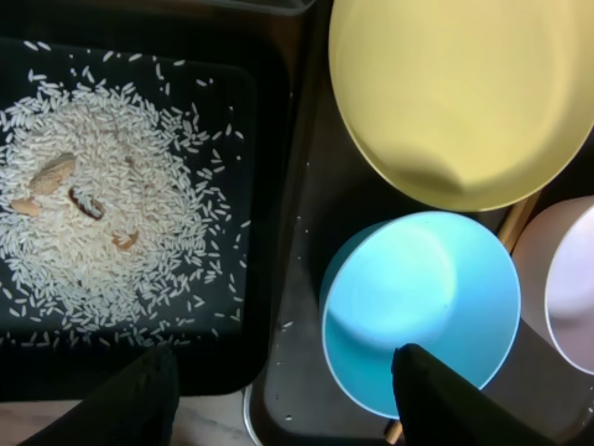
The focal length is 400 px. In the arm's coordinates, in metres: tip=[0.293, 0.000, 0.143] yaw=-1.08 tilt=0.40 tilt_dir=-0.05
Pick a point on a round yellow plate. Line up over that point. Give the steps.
Round yellow plate: pixel (470, 76)
Spot straight below the gripper: (228, 250)
Gap right in the image ≈ 0.152 m
Gap up in the image ≈ 0.109 m
Image right, in the arm's axes = (cos(yaw), sin(yaw)) = (cos(-1.08), sin(-1.08)) = (0.471, -0.882)
Image up, in the arm's axes = (-sin(yaw), cos(yaw)) = (0.882, 0.471)
Move = gap right × image right + gap up × image up = 0.152 × (0.471, -0.882) + 0.109 × (0.882, 0.471) = (0.168, -0.083) m
Target = tip + move = (0.293, 0.000) + (0.168, -0.083) = (0.461, -0.083) m
Length of the move = √(0.168² + (-0.083)²) = 0.187 m
Lined up before the move (within 0.02 m)? 0.187 ≥ 0.02, so no
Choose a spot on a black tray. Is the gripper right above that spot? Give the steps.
Black tray: pixel (214, 36)
Spot straight below the gripper: (228, 250)
Gap right in the image ≈ -0.007 m
Gap up in the image ≈ 0.121 m
Image right, in the arm's axes = (cos(yaw), sin(yaw)) = (cos(-1.08), sin(-1.08)) = (0.471, -0.882)
Image up, in the arm's axes = (-sin(yaw), cos(yaw)) = (0.882, 0.471)
Move = gap right × image right + gap up × image up = -0.007 × (0.471, -0.882) + 0.121 × (0.882, 0.471) = (0.103, 0.063) m
Target = tip + move = (0.293, 0.000) + (0.103, 0.063) = (0.396, 0.063) m
Length of the move = √(0.103² + 0.063²) = 0.121 m
Lined up (within 0.02 m)? 0.121 ≥ 0.02, so no
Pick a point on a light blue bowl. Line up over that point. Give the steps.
Light blue bowl: pixel (421, 286)
Spot straight below the gripper: (228, 250)
Gap right in the image ≈ 0.129 m
Gap up in the image ≈ -0.028 m
Image right, in the arm's axes = (cos(yaw), sin(yaw)) = (cos(-1.08), sin(-1.08)) = (0.471, -0.882)
Image up, in the arm's axes = (-sin(yaw), cos(yaw)) = (0.882, 0.471)
Move = gap right × image right + gap up × image up = 0.129 × (0.471, -0.882) + (-0.028) × (0.882, 0.471) = (0.036, -0.127) m
Target = tip + move = (0.293, 0.000) + (0.036, -0.127) = (0.329, -0.127) m
Length of the move = √(0.036² + (-0.127)²) = 0.132 m
Lined up before the move (within 0.02 m)? 0.132 ≥ 0.02, so no
